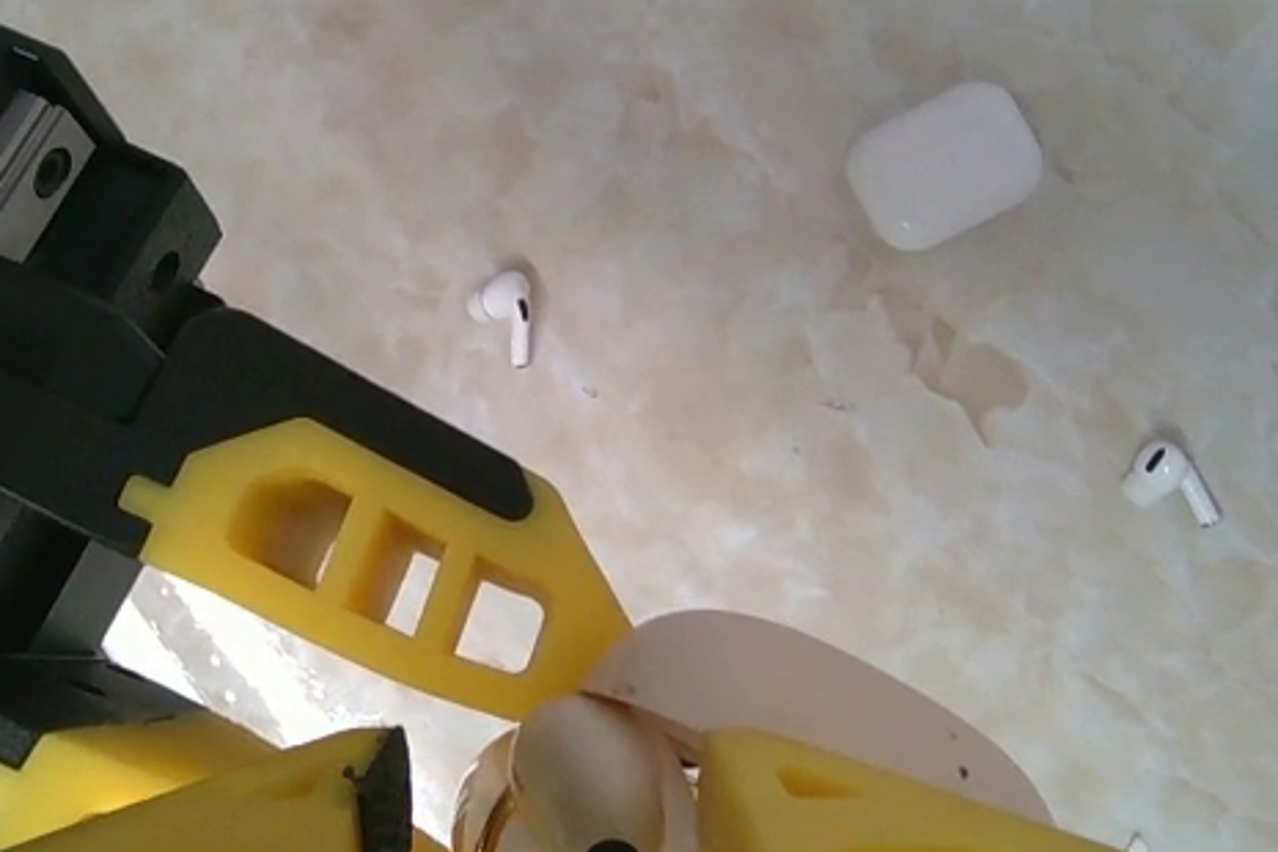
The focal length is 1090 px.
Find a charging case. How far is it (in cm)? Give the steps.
Location: (944, 163)
Opposite edges: (863, 207), (1028, 125)
Size in the image = sqrt((1028 - 863)**2 + (207 - 125)**2) = 184 px
True size ~ 5.9 cm
Distance from the camera = focal length * true size / size in the image = 1090 * 5.9 / 184 = 35.0 cm
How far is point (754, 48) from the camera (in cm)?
38.5
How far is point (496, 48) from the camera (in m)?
0.396
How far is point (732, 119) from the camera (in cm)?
38.2
